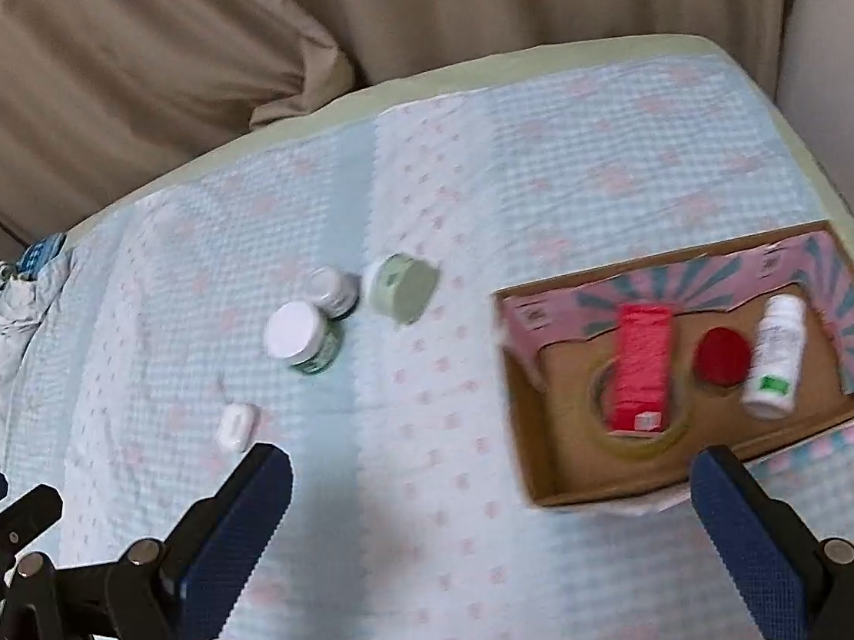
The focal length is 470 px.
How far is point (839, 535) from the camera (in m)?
0.294
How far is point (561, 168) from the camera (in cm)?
56.1
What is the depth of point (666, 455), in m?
0.374
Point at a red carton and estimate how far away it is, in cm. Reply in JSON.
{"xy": [642, 367], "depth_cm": 34.8}
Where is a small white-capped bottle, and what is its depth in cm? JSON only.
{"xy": [332, 290], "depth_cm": 50.2}
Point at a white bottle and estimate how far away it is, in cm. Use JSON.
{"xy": [776, 356], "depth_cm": 34.9}
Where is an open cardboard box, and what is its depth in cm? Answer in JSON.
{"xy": [565, 475], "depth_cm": 38.2}
